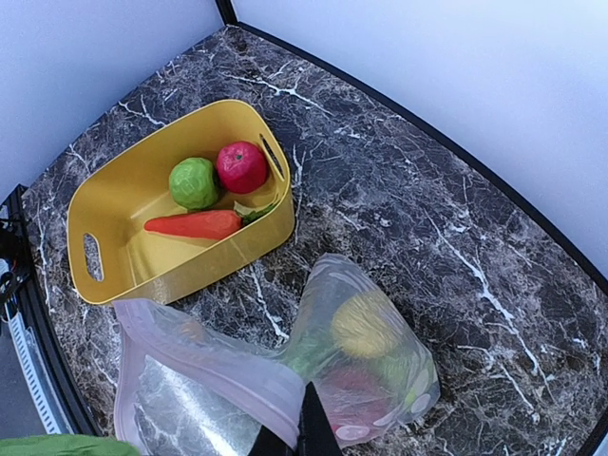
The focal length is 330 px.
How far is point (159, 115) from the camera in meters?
0.613

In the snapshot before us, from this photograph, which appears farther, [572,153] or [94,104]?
[94,104]

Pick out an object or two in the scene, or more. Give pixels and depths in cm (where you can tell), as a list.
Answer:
- lemon (366, 322)
- zip-top bag (371, 351)
- tabletop (398, 190): 45.3 cm

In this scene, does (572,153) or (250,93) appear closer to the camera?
(572,153)

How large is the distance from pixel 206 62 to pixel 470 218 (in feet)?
2.079

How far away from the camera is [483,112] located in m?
0.394

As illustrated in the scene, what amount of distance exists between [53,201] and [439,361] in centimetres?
77.5

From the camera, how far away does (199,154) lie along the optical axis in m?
0.480

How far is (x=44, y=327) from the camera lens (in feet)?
1.496

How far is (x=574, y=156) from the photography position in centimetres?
30.2

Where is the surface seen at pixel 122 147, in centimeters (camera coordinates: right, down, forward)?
(-35.8, -16.7, 59.6)

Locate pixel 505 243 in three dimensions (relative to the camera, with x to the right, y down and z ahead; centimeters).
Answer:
(29.7, 2.1, 39.2)

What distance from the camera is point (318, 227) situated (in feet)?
1.477

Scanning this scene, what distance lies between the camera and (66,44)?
1.705 feet

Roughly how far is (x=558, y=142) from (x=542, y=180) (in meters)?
0.074

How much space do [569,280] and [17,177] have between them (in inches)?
45.89

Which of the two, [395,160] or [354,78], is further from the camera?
[354,78]

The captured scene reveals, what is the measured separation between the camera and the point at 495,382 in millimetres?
324
